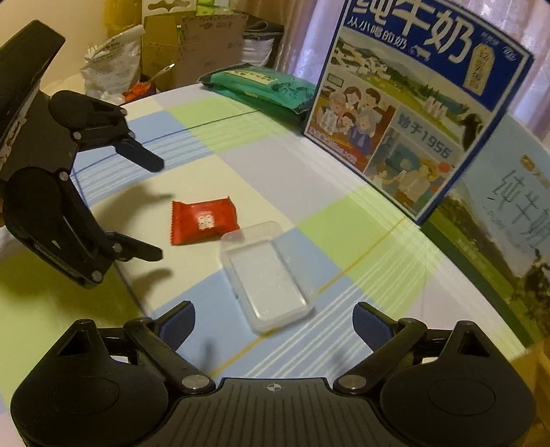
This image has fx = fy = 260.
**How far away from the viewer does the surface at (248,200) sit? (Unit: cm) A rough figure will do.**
29 cm.

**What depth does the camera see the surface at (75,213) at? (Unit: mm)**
133 mm.

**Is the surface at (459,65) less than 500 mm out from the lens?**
Yes.

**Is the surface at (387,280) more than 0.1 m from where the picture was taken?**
Yes.

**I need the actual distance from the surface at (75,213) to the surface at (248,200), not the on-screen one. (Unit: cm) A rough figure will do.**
18 cm.

